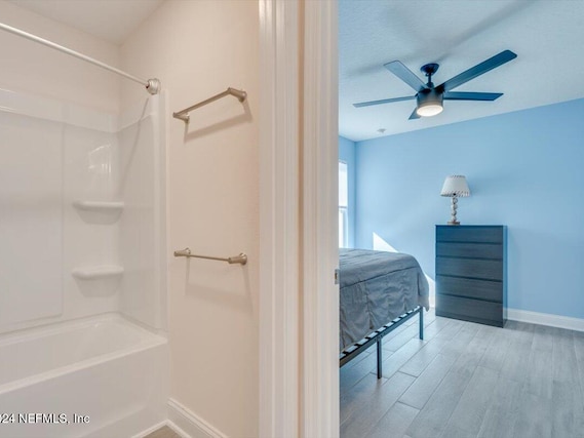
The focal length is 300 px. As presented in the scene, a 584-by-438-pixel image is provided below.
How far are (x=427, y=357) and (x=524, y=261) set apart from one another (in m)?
1.88

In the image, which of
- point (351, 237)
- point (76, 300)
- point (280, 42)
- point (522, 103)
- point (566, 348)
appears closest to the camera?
point (280, 42)

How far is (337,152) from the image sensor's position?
3.47ft

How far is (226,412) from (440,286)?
3024 mm

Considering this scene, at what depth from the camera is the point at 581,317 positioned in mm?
3012

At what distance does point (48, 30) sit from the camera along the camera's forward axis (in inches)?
77.8

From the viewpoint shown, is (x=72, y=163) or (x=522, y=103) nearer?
(x=72, y=163)

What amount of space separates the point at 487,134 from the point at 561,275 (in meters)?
1.79

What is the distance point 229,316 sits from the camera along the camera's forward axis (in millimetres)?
1350

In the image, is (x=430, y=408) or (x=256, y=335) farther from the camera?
(x=430, y=408)

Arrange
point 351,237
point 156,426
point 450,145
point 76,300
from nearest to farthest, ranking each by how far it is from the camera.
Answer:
point 156,426
point 76,300
point 450,145
point 351,237

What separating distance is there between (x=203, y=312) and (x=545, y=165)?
12.6 ft

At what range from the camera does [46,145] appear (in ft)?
6.44

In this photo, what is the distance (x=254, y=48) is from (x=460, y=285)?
3.36m

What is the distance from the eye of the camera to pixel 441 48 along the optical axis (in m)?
2.21

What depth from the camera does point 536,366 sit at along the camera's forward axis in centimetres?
230

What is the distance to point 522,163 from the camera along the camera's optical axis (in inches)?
132

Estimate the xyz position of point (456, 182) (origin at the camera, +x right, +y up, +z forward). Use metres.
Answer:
(1.97, 0.44, 3.51)

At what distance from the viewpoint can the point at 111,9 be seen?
186cm

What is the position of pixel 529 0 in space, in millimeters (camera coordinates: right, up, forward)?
(1390, 1281, 1700)

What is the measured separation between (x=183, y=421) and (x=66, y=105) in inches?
81.2

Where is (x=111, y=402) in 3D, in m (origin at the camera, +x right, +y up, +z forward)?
(-0.89, -0.91, 1.53)

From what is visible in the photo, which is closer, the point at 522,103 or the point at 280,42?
the point at 280,42
